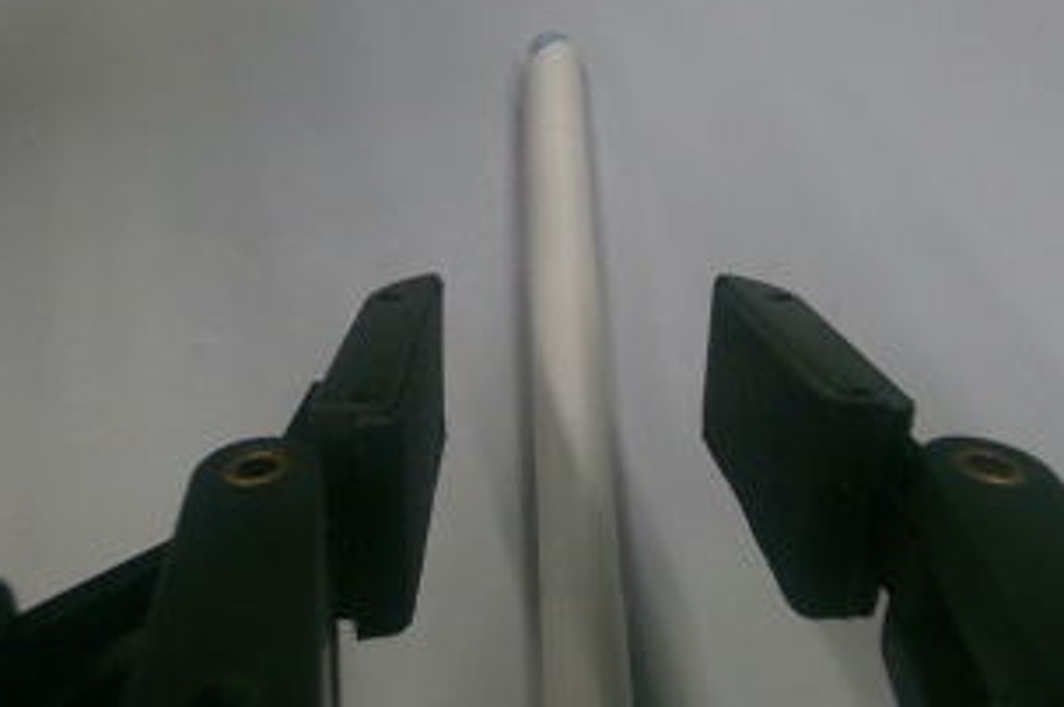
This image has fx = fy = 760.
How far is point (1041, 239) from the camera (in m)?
0.15
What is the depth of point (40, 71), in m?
0.19
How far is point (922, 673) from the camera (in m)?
0.06
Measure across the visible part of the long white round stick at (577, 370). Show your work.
Physical span ≈ 1.3 cm
Opposite edges: (533, 373), (602, 369)
Span in the image = √((602 − 533)² + (373 − 369)²) = 69 px
